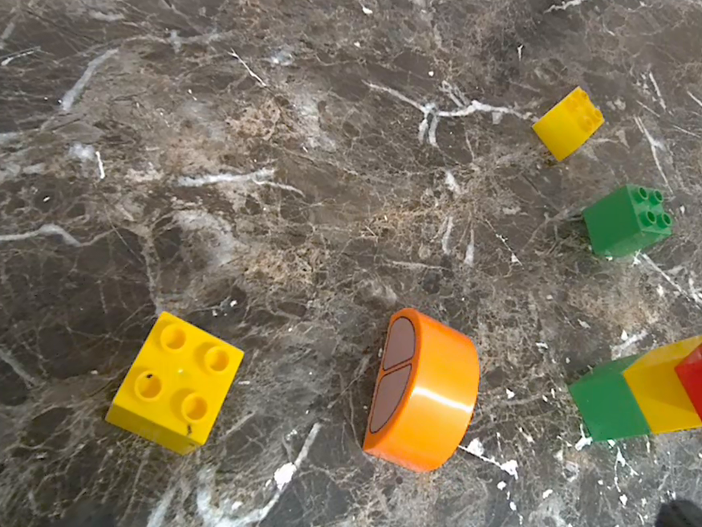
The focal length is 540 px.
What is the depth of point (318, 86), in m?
0.31
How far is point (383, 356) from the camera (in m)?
0.26
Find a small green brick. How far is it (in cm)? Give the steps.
Pixel: (625, 218)
Edge pixels: (613, 191), (639, 250)
Size in the image = √((639 − 613)² + (250 − 191)²) = 64 px
Real size ≈ 4.0 cm
Distance = focal length × real size / size in the image = 540 × 4.0 / 64 = 33.8 cm
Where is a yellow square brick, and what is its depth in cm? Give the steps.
Pixel: (572, 120)
Edge pixels: (546, 145), (592, 103)
Size in the image = √((592 − 546)² + (145 − 103)²) = 62 px
Real size ≈ 4.6 cm
Distance = focal length × real size / size in the image = 540 × 4.6 / 62 = 40.1 cm
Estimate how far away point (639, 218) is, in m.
0.34
